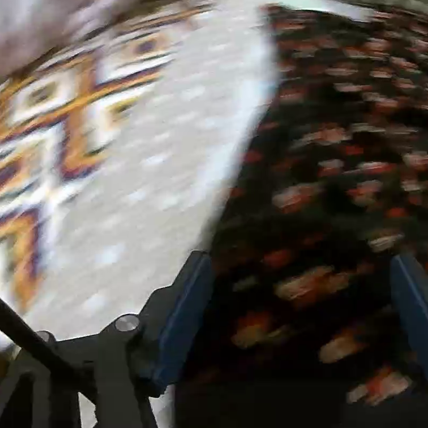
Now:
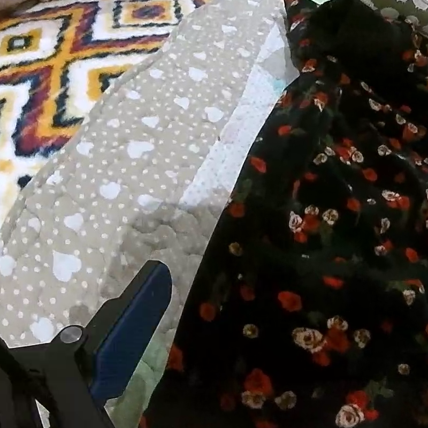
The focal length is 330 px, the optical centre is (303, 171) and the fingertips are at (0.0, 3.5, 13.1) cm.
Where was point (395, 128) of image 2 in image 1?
[372, 105]
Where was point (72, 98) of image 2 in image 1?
[97, 130]
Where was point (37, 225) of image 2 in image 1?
[83, 232]
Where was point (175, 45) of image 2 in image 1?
[174, 71]
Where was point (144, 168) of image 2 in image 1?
[162, 174]
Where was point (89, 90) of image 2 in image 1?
[110, 121]
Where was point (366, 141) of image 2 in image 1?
[345, 121]
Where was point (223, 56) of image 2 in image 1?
[215, 73]
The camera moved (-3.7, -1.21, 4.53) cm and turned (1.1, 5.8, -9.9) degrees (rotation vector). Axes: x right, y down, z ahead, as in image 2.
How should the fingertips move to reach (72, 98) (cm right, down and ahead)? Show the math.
Same point in image 1: (97, 130)
Lens distortion: too large to triangulate
Depth by eye ≈ 20.7 cm
Right of the camera ≈ -18.0 cm
Down from the camera ≈ -5.7 cm
Offset = (right, down, depth) - fingertips = (-18.0, -5.7, 20.7) - (0.0, 3.5, 13.1) = (-18.0, -9.2, 7.6) cm
Between the fingers? no
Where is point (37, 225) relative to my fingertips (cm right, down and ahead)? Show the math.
Same point in image 1: (83, 232)
Lens distortion: too large to triangulate
Depth by eye ≈ 13.8 cm
Right of the camera ≈ -14.8 cm
Down from the camera ≈ 3.0 cm
Offset = (right, down, depth) - fingertips = (-14.8, 3.0, 13.8) - (0.0, 3.5, 13.1) = (-14.8, -0.5, 0.7) cm
Between the fingers? no
